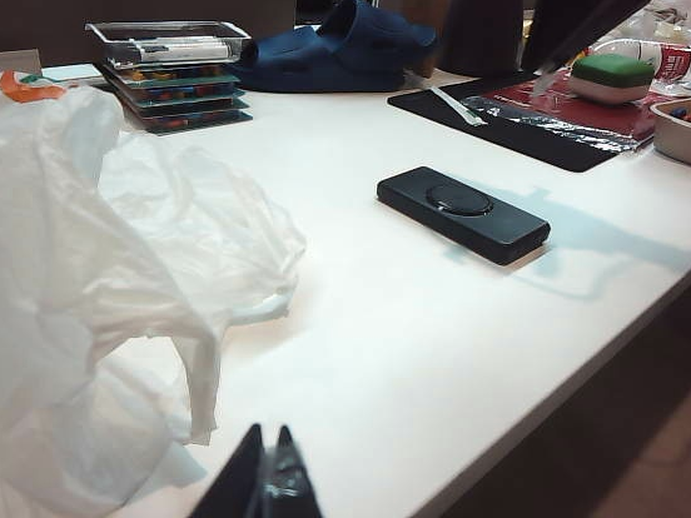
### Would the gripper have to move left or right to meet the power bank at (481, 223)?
The answer is right.

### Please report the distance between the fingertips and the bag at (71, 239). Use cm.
13.8cm.

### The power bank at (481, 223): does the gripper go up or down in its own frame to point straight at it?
Shift down.

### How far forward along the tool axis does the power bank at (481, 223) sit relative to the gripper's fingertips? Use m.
Still 0.339m.

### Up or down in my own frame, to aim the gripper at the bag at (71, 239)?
It's down.

